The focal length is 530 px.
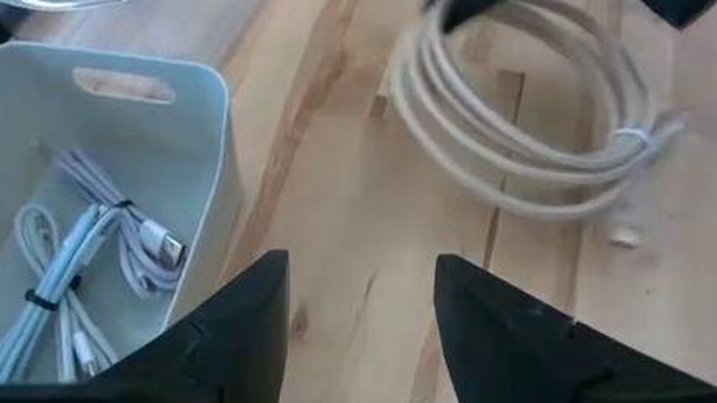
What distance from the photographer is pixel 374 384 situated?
255 mm

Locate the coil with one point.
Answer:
(525, 129)

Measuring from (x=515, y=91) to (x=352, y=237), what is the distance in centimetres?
14.3

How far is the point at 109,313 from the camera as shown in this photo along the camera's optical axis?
26.1 centimetres

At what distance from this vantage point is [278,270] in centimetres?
9.6

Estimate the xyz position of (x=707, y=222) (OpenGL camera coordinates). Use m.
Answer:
(0.185, -0.011, -0.297)

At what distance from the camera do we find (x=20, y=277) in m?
0.273

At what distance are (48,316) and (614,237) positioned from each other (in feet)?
0.947

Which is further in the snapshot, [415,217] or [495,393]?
[415,217]

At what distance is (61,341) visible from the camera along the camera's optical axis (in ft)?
0.776

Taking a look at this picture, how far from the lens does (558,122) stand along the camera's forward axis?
0.329 m

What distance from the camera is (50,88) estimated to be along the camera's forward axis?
0.886 feet

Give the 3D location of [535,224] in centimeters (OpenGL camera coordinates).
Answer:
(9.5, -1.2, -29.6)

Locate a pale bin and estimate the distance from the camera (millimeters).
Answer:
(170, 129), 284 millimeters

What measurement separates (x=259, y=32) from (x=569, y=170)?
0.222 metres

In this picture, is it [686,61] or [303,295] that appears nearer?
[303,295]

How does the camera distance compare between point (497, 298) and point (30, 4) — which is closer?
point (497, 298)

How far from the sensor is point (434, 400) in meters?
0.252

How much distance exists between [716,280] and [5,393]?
1.053 feet
